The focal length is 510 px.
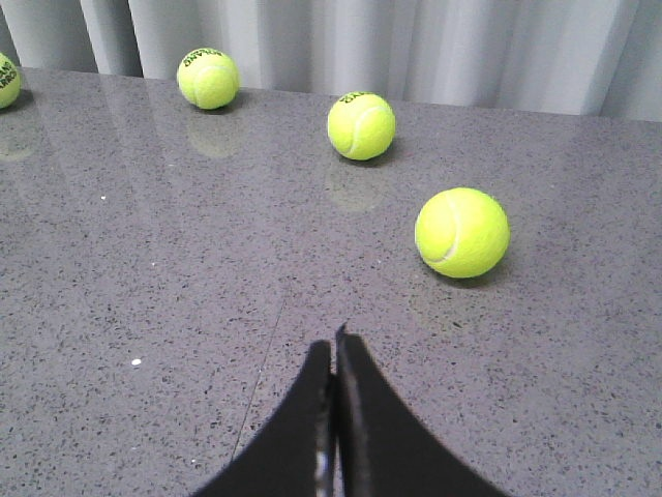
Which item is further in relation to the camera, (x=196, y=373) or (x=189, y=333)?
(x=189, y=333)

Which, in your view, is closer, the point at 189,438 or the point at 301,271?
the point at 189,438

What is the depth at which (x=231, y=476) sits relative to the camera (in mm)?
66

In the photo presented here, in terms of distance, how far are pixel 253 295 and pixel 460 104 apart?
0.408m

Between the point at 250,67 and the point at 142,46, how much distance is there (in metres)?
0.143

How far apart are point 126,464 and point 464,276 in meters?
0.249

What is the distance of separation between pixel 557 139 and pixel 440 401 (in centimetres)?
38.3

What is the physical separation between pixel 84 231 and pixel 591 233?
16.77 inches

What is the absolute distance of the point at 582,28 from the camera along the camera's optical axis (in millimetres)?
575

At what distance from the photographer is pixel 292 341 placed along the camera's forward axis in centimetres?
33.9

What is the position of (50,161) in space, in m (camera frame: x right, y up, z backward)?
(-0.275, 0.075, -0.510)

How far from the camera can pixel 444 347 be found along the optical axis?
338 mm

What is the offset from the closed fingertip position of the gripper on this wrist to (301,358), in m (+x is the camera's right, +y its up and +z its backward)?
(-0.020, -0.047, -0.211)

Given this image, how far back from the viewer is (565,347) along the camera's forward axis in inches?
13.43

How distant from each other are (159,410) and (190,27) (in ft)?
1.656

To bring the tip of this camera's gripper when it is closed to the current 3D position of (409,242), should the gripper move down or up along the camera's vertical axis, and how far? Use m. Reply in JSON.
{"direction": "up", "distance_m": 0.027}

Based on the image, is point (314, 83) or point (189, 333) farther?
point (314, 83)

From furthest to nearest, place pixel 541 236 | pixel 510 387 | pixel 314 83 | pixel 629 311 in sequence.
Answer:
pixel 314 83 > pixel 541 236 > pixel 629 311 > pixel 510 387

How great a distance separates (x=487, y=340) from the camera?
1.126 ft

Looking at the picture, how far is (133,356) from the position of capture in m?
0.327

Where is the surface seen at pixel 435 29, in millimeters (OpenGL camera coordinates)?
(128, 245, -607)

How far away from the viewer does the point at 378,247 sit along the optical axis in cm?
41.6

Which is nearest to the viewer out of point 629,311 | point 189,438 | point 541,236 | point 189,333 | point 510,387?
point 189,438

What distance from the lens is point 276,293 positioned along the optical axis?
14.66 inches

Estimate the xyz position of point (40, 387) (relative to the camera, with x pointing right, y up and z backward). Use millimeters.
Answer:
(-172, -91, -308)

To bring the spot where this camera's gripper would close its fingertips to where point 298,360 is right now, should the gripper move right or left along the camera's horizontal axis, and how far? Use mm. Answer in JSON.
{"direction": "left", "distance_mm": 22}

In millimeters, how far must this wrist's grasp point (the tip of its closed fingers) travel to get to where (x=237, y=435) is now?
195
